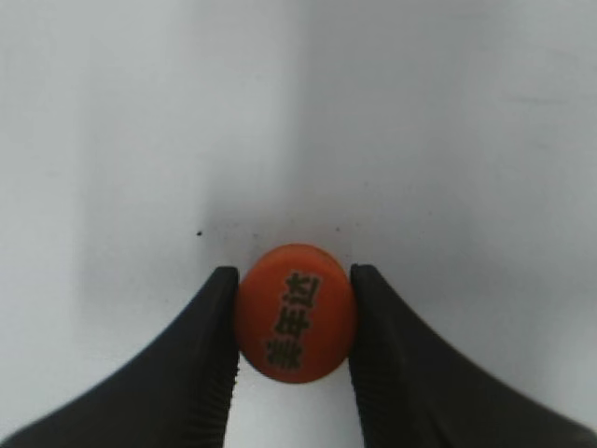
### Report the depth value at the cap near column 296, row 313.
9.7 cm

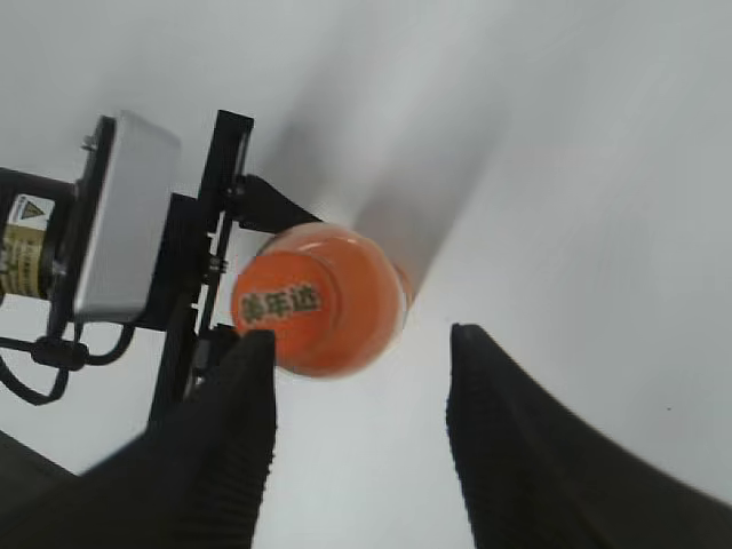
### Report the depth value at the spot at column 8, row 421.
42.1 cm

